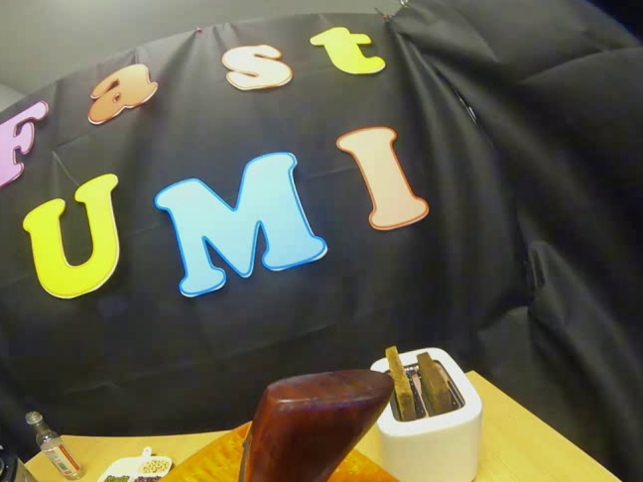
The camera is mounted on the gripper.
dist the surface at (431, 72) to the surface at (32, 356): 148.4 centimeters
the surface at (478, 228) camera depth: 74.2 centimeters
the surface at (431, 72) observed depth: 81.6 centimeters
the surface at (469, 184) camera range: 75.6 centimeters
distance from camera to the surface at (93, 179): 64.7 centimeters
sensor-to-surface at (32, 356) distance: 52.9 centimeters
depth of the surface at (343, 322): 68.5 centimeters
dist the surface at (469, 184) to the surface at (343, 322): 51.3 centimeters
